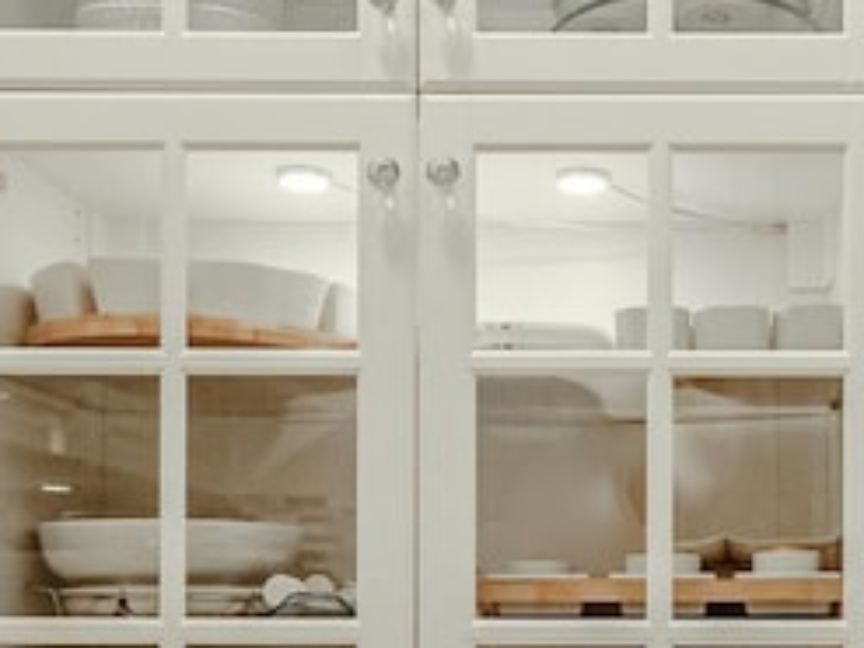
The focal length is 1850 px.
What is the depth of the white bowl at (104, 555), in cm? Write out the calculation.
Endpoints: (38, 550), (159, 550)
True size: about 11.9 cm
Size in pixels = 159 - 38 = 121 px
Depth = focal length * true size / size in pixels = 1850 * 11.9 / 121 = 181.9 cm
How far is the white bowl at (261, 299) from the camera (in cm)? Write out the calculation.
Endpoints: (187, 287), (334, 305)
True size: about 14.4 cm
Size in pixels = sqrt((334 - 187)^2 + (305 - 287)^2) = 148 px
Depth = focal length * true size / size in pixels = 1850 * 14.4 / 148 = 180.0 cm
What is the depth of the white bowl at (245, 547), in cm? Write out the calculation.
Endpoints: (185, 552), (305, 552)
True size: about 11.7 cm
Size in pixels = 305 - 185 = 120 px
Depth = focal length * true size / size in pixels = 1850 * 11.7 / 120 = 180.4 cm
